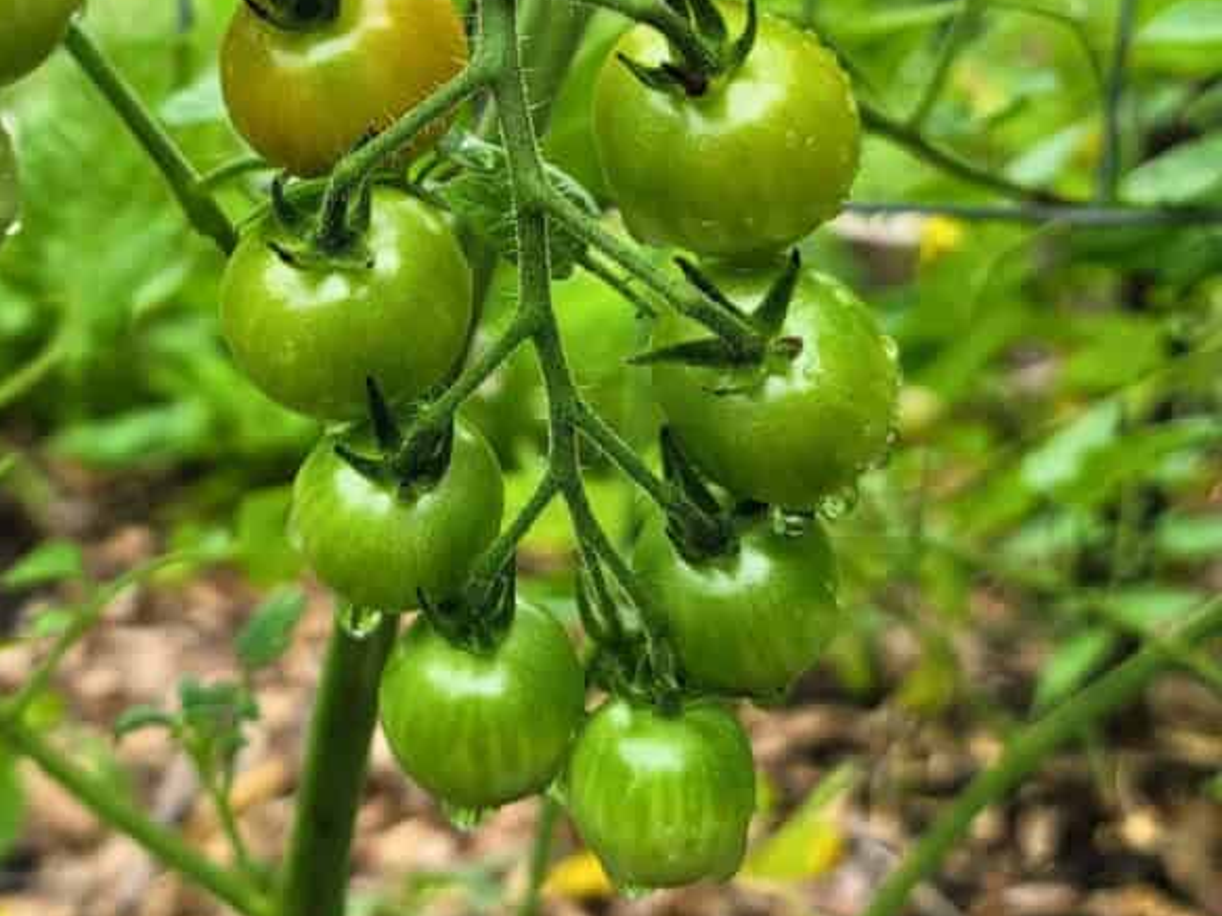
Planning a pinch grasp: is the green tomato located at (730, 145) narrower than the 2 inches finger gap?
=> yes
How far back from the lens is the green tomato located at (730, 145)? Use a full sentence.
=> The camera sees the green tomato located at (730, 145) at a depth of 28.4 centimeters.
